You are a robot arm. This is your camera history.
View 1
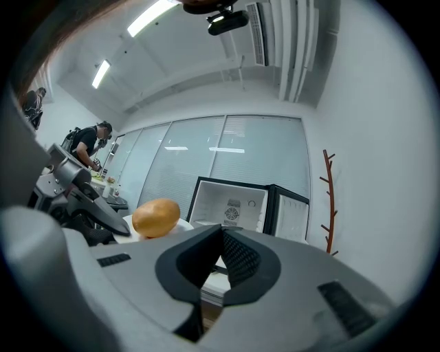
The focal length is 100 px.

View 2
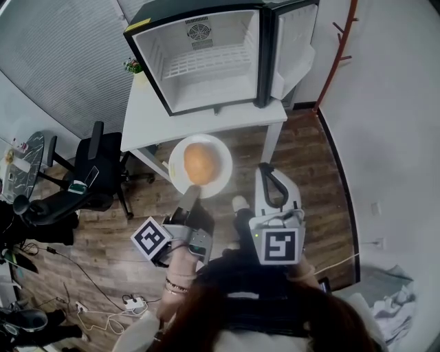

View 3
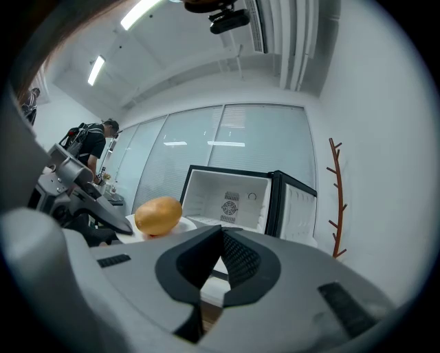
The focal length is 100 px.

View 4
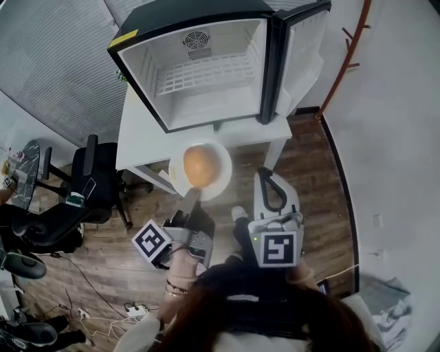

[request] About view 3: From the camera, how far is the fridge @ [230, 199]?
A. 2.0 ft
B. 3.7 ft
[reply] A
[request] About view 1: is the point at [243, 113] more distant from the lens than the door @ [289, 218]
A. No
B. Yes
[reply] B
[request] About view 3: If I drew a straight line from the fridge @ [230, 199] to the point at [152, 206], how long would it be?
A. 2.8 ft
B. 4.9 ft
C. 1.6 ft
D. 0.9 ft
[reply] C
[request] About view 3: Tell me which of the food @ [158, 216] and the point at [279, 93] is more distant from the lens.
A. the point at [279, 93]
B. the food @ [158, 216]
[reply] A
